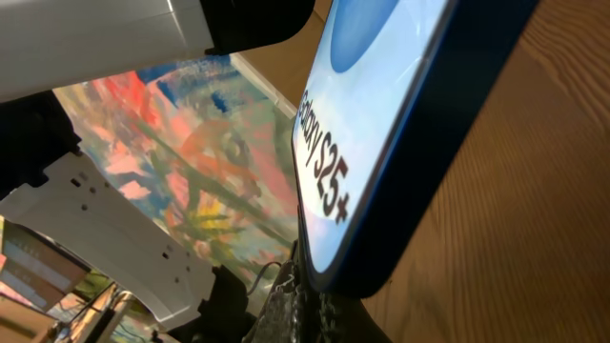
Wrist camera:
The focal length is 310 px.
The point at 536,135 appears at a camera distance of 35.8 cm.
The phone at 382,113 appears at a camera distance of 4.7 cm.
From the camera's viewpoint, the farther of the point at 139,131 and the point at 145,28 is the point at 139,131.
